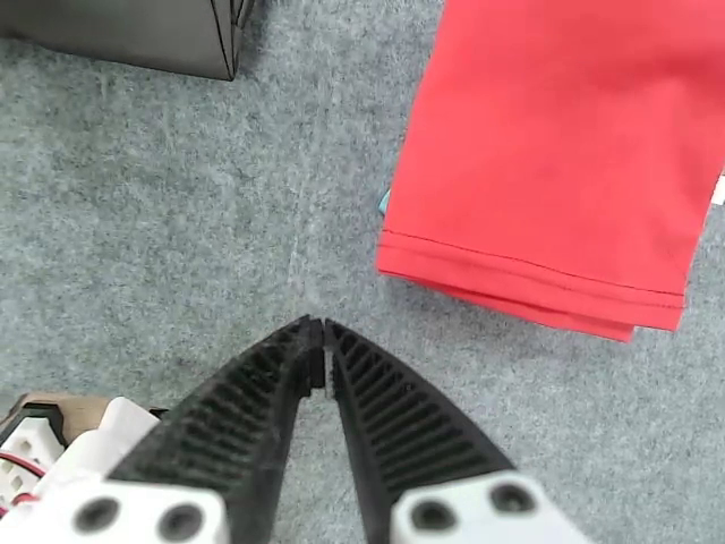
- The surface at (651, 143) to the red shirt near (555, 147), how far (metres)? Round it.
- around 0.04 metres
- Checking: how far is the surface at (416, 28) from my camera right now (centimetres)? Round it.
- around 28 centimetres
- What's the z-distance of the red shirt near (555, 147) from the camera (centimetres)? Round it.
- around 23 centimetres
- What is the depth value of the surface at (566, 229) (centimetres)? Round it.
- around 24 centimetres
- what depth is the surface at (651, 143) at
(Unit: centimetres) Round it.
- around 24 centimetres
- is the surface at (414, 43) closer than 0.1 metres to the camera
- no
